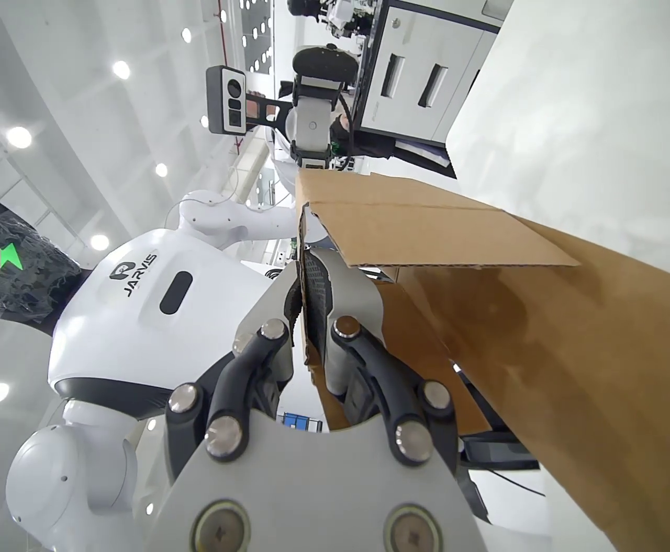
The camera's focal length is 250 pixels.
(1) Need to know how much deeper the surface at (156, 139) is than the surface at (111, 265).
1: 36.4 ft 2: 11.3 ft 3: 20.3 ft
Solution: 2: 11.3 ft
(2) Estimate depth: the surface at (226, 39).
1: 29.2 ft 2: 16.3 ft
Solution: 2: 16.3 ft
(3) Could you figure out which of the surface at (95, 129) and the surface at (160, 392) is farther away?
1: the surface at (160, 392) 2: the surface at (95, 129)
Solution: 2: the surface at (95, 129)
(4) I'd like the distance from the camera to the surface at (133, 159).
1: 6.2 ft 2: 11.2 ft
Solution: 2: 11.2 ft
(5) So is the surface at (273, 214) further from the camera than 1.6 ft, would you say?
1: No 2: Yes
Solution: 2: Yes
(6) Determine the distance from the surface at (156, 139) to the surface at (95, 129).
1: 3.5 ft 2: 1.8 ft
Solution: 1: 3.5 ft
